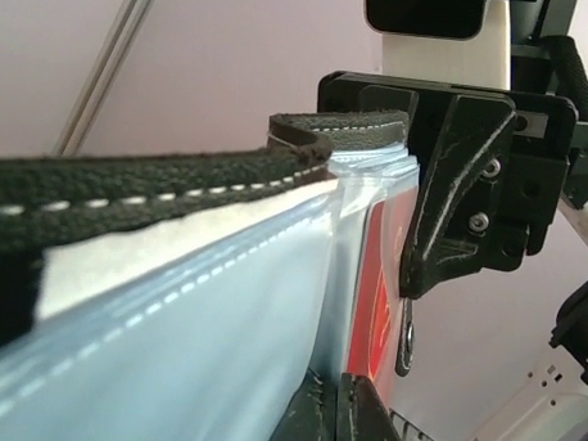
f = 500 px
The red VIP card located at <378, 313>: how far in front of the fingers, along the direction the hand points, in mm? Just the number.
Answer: 26
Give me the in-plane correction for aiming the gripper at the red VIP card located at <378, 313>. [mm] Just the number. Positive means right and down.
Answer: [10, -2]
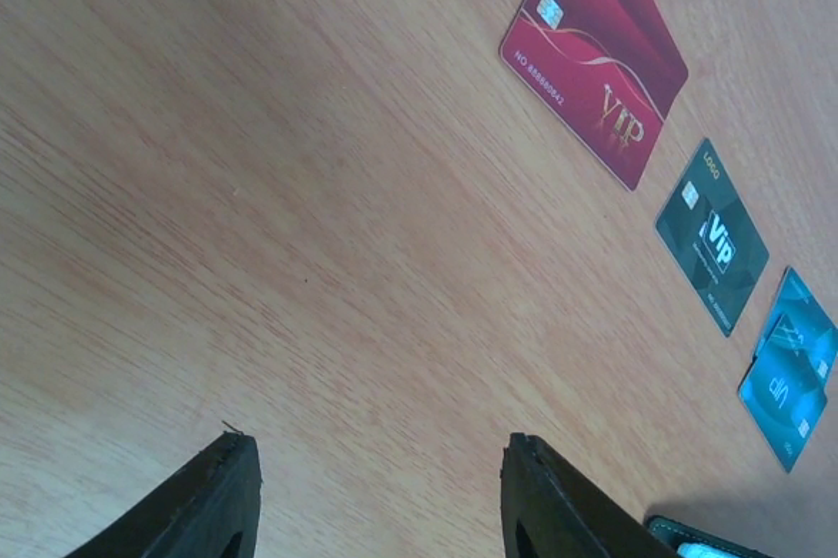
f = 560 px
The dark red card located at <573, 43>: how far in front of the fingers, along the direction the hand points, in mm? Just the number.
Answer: 145
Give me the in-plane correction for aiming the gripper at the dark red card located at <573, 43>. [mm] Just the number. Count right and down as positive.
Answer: [68, -57]
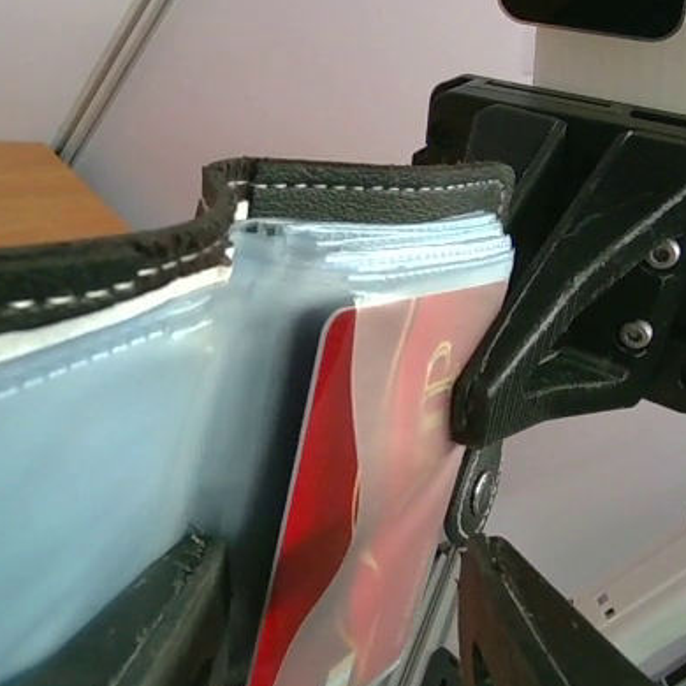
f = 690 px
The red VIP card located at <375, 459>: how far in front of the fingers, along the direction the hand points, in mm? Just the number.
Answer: 9
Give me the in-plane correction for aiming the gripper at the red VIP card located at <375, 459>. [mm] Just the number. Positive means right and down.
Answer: [5, -13]
